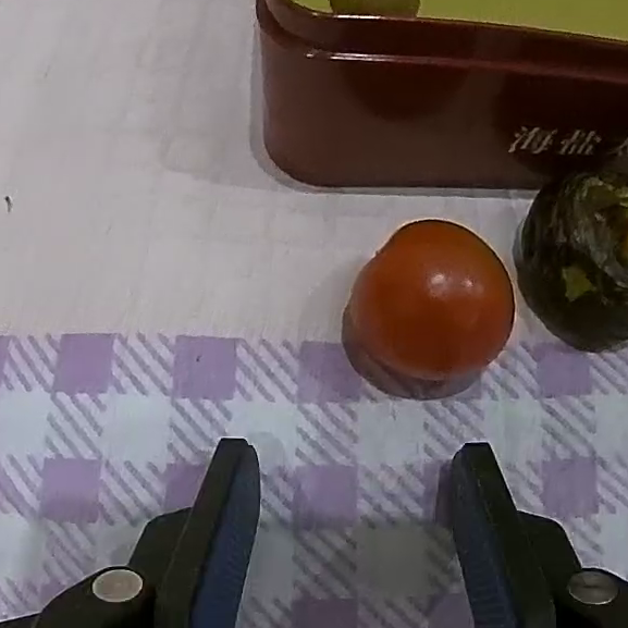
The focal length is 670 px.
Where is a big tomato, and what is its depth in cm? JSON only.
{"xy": [432, 300], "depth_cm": 12.0}
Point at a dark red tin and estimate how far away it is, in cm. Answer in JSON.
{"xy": [457, 137], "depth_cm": 14.2}
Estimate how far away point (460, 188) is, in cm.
15.9
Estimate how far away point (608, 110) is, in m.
0.132
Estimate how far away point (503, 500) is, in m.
0.100
